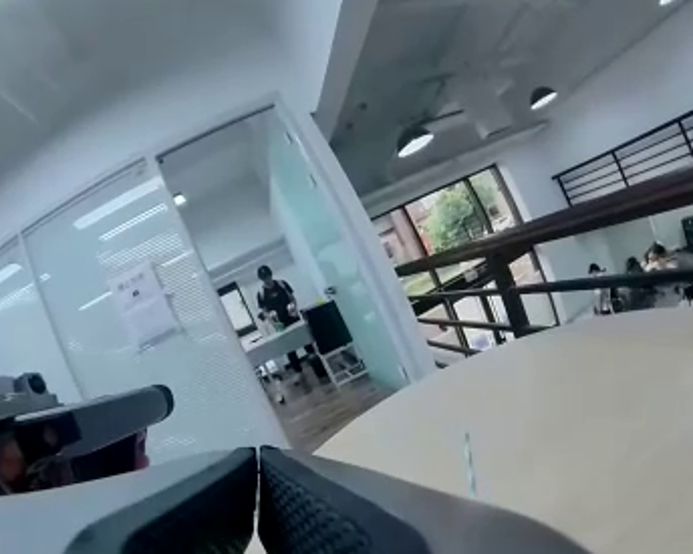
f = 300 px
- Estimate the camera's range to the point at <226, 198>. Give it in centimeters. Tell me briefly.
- The point at <226, 198> lies at roughly 418.2 cm from the camera.
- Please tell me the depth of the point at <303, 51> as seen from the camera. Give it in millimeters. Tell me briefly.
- The range from the camera to the point at <303, 51> is 1650 mm.
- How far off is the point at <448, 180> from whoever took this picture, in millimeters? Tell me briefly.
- The distance from the camera to the point at <448, 180> is 5749 mm.
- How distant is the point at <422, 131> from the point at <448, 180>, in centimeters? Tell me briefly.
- Measured in 3D, the distance from the point at <448, 180> to the point at <422, 131> is 207.1 cm.
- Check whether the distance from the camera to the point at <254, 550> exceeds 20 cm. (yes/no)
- Yes
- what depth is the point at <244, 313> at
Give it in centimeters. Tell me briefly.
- The point at <244, 313> is at a depth of 489.1 cm.
